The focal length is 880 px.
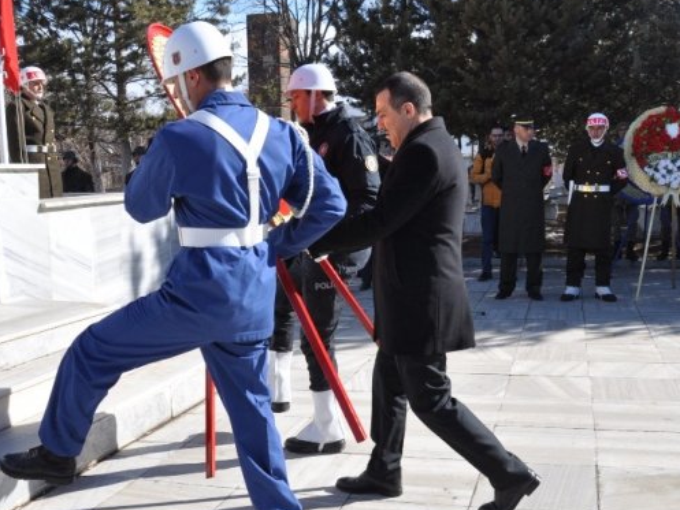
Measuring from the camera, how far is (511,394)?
5860 mm

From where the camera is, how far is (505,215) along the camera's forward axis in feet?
33.5

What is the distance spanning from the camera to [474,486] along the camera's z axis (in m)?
4.20

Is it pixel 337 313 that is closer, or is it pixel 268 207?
pixel 268 207

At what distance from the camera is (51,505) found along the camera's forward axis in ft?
13.3

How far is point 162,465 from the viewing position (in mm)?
4571

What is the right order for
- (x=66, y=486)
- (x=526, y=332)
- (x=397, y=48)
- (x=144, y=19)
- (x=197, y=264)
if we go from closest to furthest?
(x=197, y=264) → (x=66, y=486) → (x=526, y=332) → (x=397, y=48) → (x=144, y=19)

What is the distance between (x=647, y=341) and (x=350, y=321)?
290 cm

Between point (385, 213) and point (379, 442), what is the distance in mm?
1151

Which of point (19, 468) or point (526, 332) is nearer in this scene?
point (19, 468)

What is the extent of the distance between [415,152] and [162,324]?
1221mm

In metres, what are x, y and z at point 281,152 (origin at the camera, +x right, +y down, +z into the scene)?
(-0.23, -0.40, 3.39)

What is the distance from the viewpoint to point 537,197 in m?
10.1

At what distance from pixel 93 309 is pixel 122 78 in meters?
17.2

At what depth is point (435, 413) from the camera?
3.62 meters

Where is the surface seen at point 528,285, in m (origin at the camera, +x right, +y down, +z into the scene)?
(2.20, 0.35, 10.17)

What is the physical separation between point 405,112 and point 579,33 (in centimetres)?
1104

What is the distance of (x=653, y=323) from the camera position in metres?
8.32

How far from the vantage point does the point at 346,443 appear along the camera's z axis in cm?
489

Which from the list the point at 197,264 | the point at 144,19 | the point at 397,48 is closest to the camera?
the point at 197,264

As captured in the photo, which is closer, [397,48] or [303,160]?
[303,160]

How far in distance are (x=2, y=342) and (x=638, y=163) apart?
7.30m

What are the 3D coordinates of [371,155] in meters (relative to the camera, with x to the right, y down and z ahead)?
(0.17, -0.54, 4.76)
